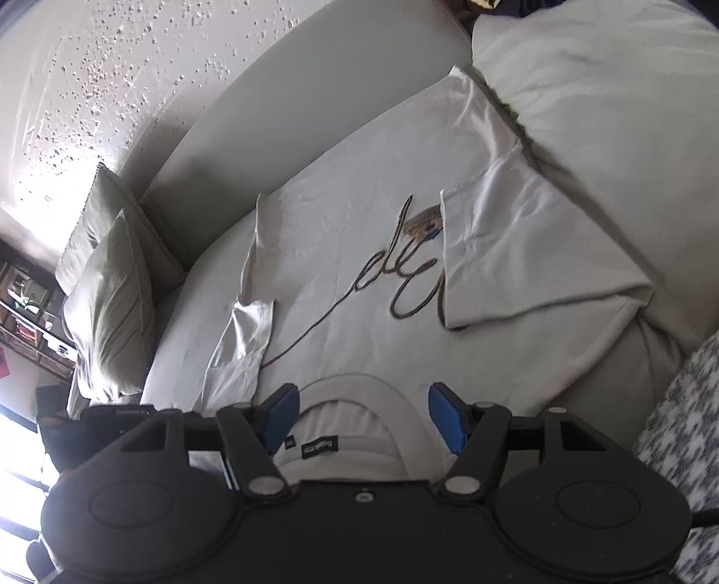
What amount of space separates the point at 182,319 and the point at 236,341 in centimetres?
32.1

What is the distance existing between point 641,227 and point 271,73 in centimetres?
65.2

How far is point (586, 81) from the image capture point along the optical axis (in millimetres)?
197

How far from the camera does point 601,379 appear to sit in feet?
0.466

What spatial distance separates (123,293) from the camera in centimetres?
66.1

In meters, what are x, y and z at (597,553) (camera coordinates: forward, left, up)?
(0.033, -0.037, -0.039)

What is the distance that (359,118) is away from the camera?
21.17 inches

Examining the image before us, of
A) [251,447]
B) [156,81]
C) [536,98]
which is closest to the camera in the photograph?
[251,447]

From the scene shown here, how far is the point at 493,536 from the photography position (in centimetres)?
4.4

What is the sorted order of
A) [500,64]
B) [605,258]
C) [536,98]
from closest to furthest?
1. [605,258]
2. [536,98]
3. [500,64]

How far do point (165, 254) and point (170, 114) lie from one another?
39.2 cm

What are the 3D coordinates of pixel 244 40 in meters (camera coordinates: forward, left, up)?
(0.529, 0.272, 0.606)

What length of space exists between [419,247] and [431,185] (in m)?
0.092

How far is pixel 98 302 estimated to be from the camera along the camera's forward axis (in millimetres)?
680

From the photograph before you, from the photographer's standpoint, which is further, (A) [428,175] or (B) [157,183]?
(B) [157,183]

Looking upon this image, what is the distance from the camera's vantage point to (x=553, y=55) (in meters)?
0.233

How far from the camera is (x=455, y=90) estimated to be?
40.4 centimetres

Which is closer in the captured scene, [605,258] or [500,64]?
[605,258]

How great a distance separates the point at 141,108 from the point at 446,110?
2.645ft

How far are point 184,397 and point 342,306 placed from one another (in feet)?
0.985

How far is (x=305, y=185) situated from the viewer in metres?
0.535

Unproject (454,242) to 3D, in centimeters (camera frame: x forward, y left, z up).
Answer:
(24.3, -6.6, 5.3)

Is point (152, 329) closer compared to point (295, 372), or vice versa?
point (295, 372)
